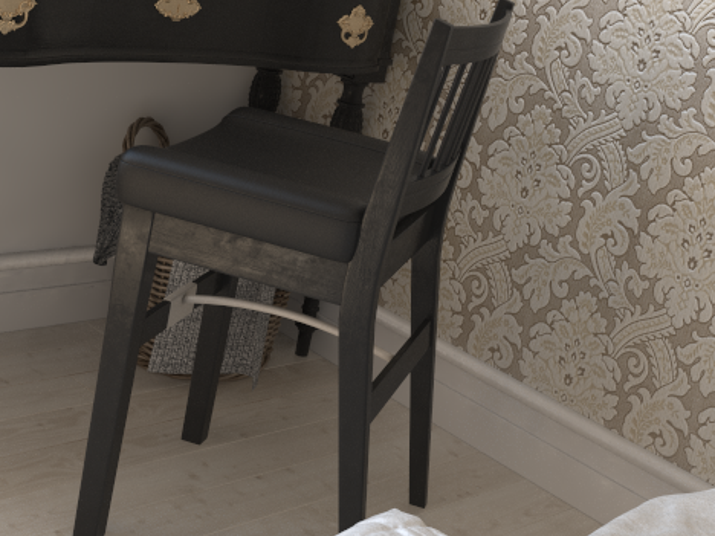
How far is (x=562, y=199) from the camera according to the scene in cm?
238

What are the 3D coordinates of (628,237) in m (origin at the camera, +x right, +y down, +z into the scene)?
(0.46, -0.05, 2.29)

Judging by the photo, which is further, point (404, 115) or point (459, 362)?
point (459, 362)

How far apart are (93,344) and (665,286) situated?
1131 mm

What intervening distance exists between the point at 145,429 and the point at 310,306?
1.66ft

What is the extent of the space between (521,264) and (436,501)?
44cm

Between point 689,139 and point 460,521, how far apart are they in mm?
738

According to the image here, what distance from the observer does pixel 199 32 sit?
228 centimetres

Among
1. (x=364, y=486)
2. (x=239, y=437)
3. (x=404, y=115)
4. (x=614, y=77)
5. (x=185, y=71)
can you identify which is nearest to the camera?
(x=404, y=115)

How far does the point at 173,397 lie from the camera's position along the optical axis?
8.39 feet

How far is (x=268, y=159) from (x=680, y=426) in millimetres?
824

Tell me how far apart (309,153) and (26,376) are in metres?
0.76

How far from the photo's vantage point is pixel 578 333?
93.9 inches

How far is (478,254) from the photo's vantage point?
254cm

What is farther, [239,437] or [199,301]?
[239,437]

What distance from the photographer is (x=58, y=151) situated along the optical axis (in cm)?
264

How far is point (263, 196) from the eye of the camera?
71.5 inches

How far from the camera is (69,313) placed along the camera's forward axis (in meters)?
2.79

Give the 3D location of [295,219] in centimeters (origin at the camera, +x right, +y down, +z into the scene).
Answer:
(-8, -7, 181)

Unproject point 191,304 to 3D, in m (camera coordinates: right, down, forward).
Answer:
(-0.26, 0.05, 2.19)

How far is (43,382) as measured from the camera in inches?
99.4

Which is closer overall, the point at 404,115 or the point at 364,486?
the point at 404,115

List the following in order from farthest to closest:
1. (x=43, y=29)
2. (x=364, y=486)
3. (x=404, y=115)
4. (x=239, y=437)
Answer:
(x=239, y=437) → (x=43, y=29) → (x=364, y=486) → (x=404, y=115)
